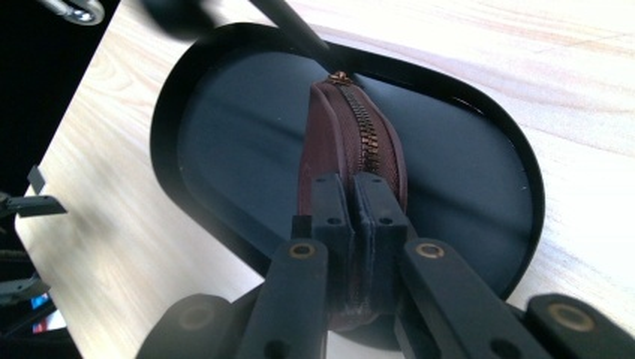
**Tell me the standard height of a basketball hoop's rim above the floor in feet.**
10 feet

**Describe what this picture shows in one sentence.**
A black gripper holds a small brown zippered pouch over a dark oval tray on a light wood-grain surface.

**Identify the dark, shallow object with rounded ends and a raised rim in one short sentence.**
It is a black oval tray.

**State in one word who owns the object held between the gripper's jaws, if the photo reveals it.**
Unknown

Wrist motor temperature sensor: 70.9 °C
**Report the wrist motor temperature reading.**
70.9 °C

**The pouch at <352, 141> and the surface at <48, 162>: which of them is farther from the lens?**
the surface at <48, 162>

